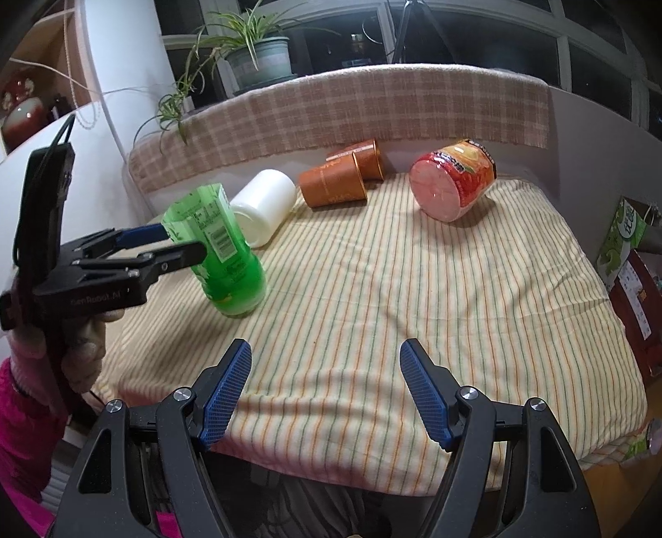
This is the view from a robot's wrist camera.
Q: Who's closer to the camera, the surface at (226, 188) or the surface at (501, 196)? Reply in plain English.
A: The surface at (501, 196) is in front.
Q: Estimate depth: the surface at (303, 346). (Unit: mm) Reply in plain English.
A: Estimated at 205 mm.
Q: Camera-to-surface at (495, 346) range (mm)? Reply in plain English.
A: 165 mm from the camera.
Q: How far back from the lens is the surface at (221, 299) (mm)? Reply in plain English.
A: Around 225 mm.
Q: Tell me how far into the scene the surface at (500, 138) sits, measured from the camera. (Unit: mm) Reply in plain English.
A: 328 mm.
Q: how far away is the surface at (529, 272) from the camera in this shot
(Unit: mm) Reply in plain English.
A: The camera is 202 mm from the surface at (529, 272).
